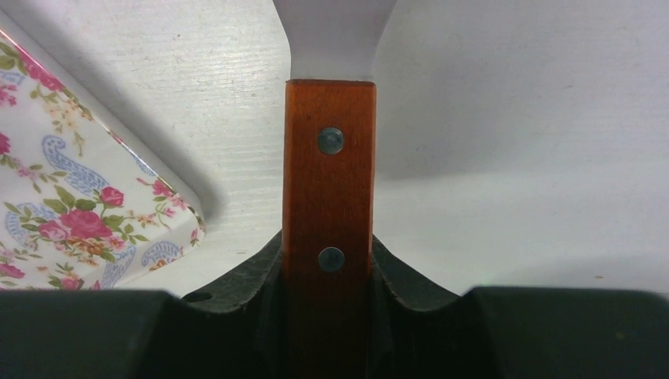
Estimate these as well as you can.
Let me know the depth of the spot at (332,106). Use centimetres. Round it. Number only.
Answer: 10
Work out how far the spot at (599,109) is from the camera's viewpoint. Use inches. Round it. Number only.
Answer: 6
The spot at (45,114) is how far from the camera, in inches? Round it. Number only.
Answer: 6
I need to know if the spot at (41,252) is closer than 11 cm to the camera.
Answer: no
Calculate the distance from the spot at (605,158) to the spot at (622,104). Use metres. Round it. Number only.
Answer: 0.03
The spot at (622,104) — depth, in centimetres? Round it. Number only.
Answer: 15
